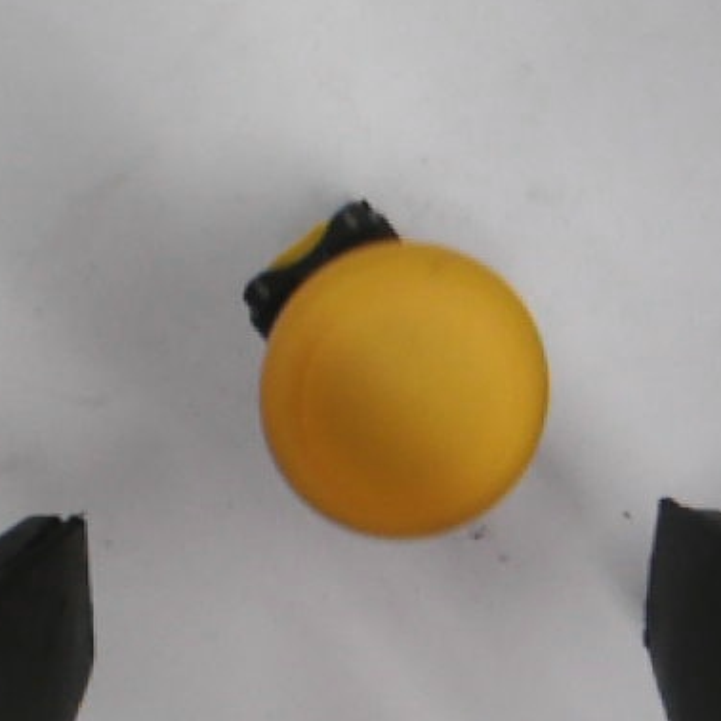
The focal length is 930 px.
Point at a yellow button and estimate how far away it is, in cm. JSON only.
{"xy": [403, 369], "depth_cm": 11.9}
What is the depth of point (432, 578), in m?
0.21
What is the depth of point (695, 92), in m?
0.19
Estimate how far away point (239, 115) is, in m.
0.18
